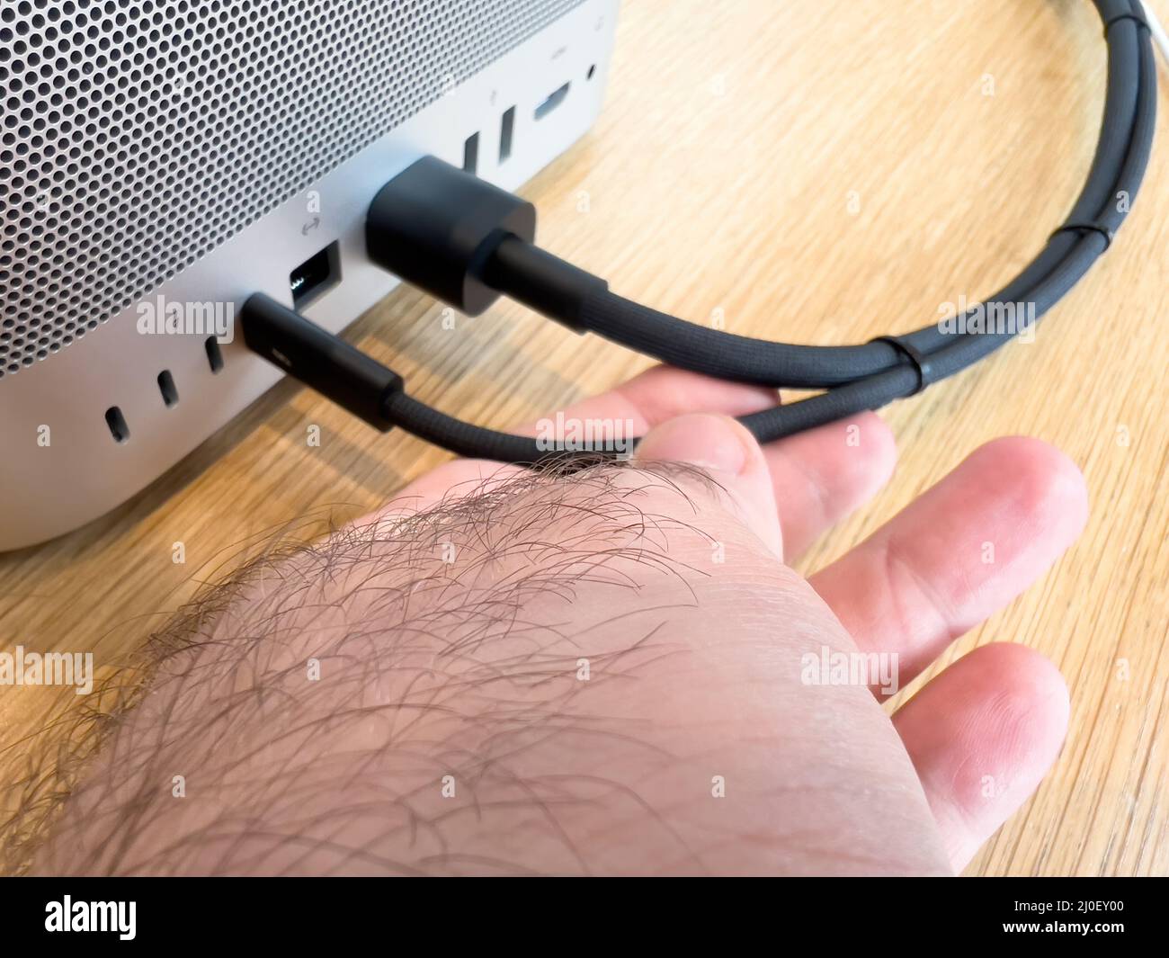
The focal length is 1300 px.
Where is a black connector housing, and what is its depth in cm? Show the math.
Location: (444, 230)
Edges: (369, 212), (530, 241)
Size in pixels = √((530 - 369)² + (241 - 212)²) = 164 px
Real size ≈ 2.6 cm
Distance from the camera = focal length × real size / size in pixels = 1300 × 2.6 / 164 = 20.6 cm
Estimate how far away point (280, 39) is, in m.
0.17
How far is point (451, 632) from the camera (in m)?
0.14
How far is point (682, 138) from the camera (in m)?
0.26
